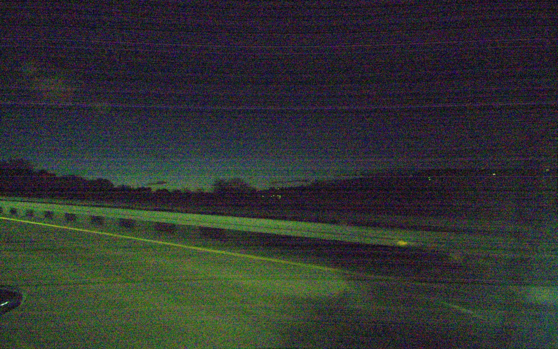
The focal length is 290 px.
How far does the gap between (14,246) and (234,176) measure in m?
37.9

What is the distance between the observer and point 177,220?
8.05 metres

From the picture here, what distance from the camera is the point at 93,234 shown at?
8.42 meters

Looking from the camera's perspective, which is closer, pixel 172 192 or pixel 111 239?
pixel 111 239

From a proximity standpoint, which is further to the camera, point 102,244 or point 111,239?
point 111,239

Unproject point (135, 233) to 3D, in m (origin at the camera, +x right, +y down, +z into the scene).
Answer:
(-4.30, 1.55, 8.51)

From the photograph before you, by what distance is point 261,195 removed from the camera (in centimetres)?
4905

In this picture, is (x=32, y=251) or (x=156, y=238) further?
(x=156, y=238)

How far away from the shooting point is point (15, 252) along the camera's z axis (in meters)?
6.24

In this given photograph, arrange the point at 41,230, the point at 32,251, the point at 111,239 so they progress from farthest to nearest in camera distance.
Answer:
1. the point at 41,230
2. the point at 111,239
3. the point at 32,251

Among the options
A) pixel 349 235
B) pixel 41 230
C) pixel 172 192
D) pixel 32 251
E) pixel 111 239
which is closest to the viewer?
pixel 32 251

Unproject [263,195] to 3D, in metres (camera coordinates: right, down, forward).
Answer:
(-2.78, 2.65, 49.06)

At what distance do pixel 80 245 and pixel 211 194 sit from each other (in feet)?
111

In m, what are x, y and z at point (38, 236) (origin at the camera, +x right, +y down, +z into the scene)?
(-6.80, 1.54, 8.04)

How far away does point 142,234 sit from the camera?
27.9 feet

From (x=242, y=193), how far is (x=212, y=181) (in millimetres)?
6123

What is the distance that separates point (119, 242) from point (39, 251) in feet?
5.16

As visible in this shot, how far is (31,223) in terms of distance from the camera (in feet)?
35.2

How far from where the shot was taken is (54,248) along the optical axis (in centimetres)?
665

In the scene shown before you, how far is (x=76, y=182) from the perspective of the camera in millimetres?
31186

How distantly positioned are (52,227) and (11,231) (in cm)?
101

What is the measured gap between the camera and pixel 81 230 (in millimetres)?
9179

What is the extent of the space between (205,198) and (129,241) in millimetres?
30314
